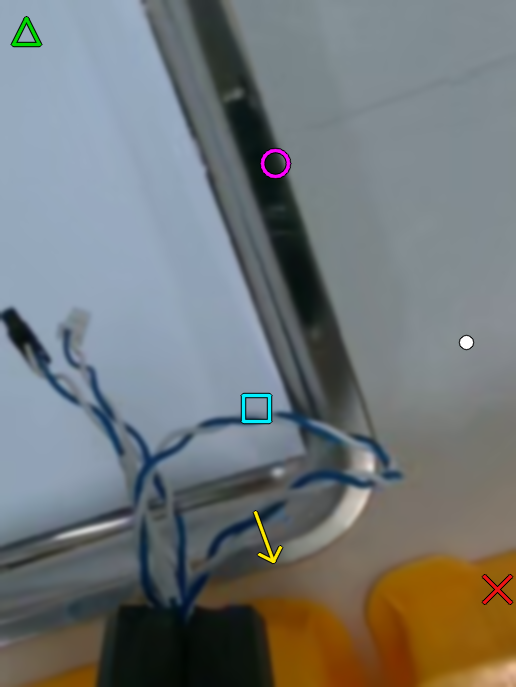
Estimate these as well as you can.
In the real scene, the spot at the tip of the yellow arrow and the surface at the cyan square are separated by 5.5 centimeters, point to point.
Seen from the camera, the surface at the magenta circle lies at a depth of 20.8 centimeters.
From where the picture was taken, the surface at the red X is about 26.4 centimeters away.
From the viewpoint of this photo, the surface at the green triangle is 21.7 centimeters away.
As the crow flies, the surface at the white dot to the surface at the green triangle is 19.3 centimeters.
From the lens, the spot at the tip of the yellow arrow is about 24.9 centimeters away.
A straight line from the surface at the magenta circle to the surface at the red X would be 17.5 centimeters long.
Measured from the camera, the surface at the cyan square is 26.3 centimeters away.
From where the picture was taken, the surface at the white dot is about 26.3 centimeters away.
